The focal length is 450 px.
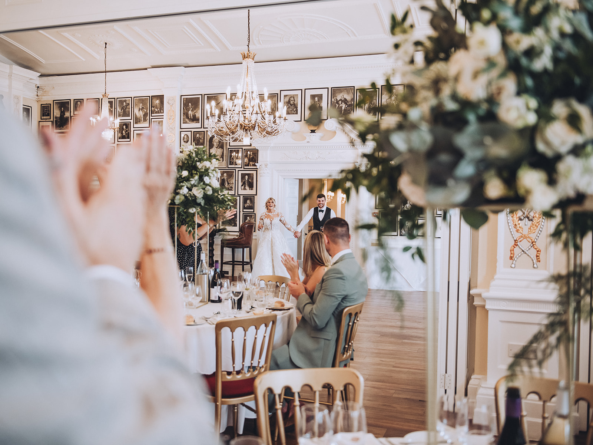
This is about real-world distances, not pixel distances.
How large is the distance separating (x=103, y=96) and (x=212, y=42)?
2.41 meters

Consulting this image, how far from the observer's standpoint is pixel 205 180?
4.02m

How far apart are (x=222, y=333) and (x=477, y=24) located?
2949 millimetres

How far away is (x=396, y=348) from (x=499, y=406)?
4.02 metres

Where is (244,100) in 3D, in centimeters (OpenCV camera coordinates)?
(-86, -201, 744)

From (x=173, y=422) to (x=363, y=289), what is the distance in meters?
3.53

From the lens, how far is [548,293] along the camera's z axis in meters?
3.76

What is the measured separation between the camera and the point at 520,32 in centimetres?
91

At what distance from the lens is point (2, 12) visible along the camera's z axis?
5.64 m

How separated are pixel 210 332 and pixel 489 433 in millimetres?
2314

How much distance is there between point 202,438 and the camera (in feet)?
1.07

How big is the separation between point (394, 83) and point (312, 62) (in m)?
1.86

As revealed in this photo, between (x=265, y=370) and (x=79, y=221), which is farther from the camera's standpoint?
(x=265, y=370)

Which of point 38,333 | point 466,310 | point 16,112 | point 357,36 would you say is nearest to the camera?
point 38,333

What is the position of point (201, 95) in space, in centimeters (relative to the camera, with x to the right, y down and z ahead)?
(-223, -298, 1067)

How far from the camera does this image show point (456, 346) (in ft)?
13.4

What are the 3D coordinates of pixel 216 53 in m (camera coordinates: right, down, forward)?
(-1.71, -3.61, 9.67)

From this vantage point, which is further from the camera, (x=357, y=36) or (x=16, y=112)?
(x=16, y=112)

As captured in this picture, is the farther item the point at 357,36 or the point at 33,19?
the point at 357,36

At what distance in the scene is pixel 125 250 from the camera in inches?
18.6

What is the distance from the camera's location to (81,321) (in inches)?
11.0

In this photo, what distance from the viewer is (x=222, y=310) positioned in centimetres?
382

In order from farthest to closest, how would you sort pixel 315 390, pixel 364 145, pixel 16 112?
1. pixel 16 112
2. pixel 315 390
3. pixel 364 145
